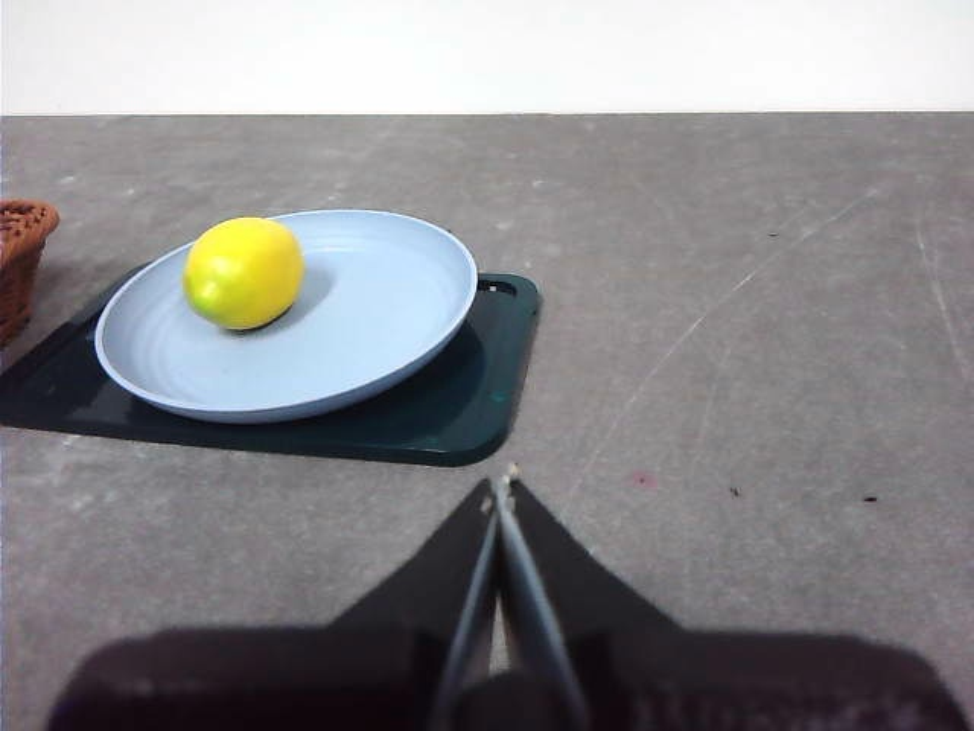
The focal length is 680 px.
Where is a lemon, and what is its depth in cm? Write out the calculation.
Position in the image: (245, 265)
Endpoints: (243, 218), (243, 328)
Size in the image = 328 - 218 = 110 px
Physical size ~ 6.1 cm
Depth = focal length * physical size / size in the image = 680 * 6.1 / 110 = 37.7 cm
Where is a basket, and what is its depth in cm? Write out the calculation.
Position in the image: (28, 221)
Endpoints: (29, 200), (29, 316)
Size in the image = 316 - 200 = 116 px
Physical size ~ 6.8 cm
Depth = focal length * physical size / size in the image = 680 * 6.8 / 116 = 39.9 cm
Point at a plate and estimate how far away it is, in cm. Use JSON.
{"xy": [390, 280], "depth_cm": 41.7}
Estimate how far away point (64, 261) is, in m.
0.488
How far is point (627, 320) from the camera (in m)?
0.394
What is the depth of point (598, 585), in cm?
8.9
